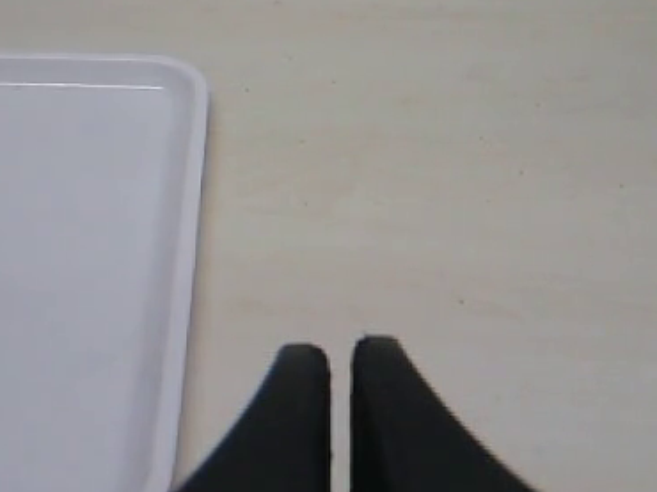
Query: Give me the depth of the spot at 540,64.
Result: In camera coordinates, the spot at 540,64 has a depth of 48.1 cm.
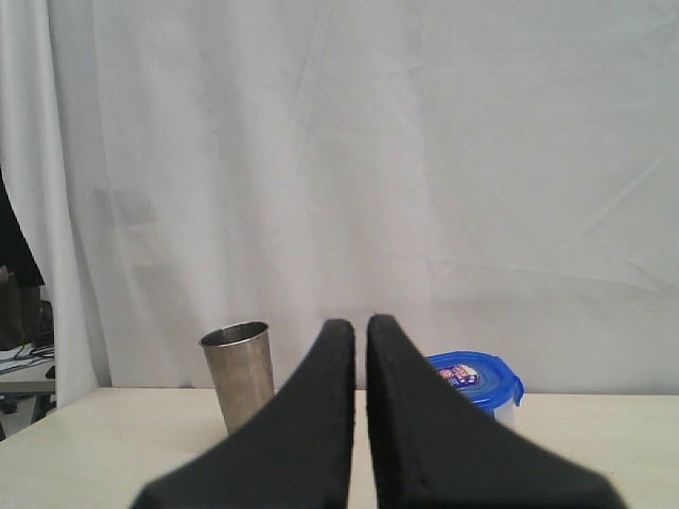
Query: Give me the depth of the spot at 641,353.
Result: In camera coordinates, the spot at 641,353 has a depth of 65.1 cm.
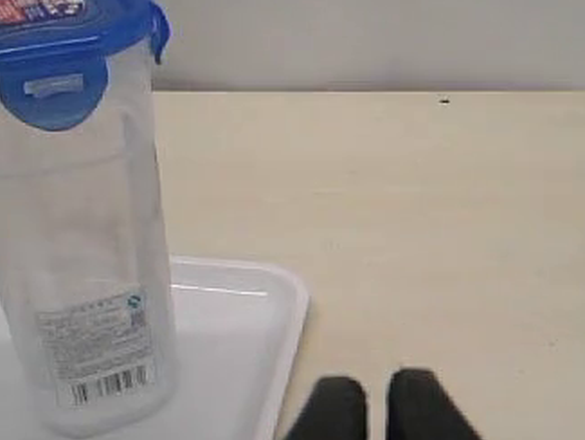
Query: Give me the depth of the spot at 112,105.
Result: In camera coordinates, the spot at 112,105 has a depth of 30.5 cm.
